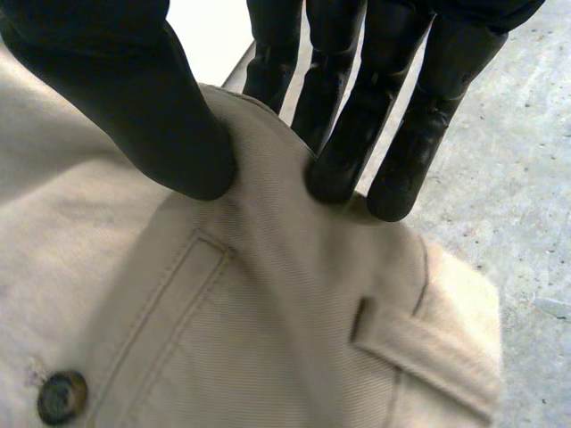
### At what distance from the camera does the spot at x=542, y=228 appear (centimeters)? Tell me briefly.
57.7 centimetres from the camera.

### Which sits closer to the camera, the spot at x=226, y=43 or the spot at x=508, y=259, in this frame? Tell me briefly.
the spot at x=508, y=259

### How far is the spot at x=555, y=341 from me, looking through this camera (centimeters)? Answer in a sentence.
I'd estimate 51.2 centimetres.

### What distance is there between the spot at x=555, y=341 and the spot at x=226, y=43 (centimeters)? Answer in a sentence.
They're about 92.2 centimetres apart.

### Depth of the spot at x=511, y=366 from the viewer (centimeters)? Answer in a sentence.
The spot at x=511, y=366 sits about 51.6 centimetres away.

### Is the camera more than 35 centimetres away from the spot at x=540, y=311? Write 1 for yes and 0 for no.
1

### Report the depth value at the spot at x=513, y=251. In centimeters, please. Tell me briefly.
Around 57.9 centimetres.

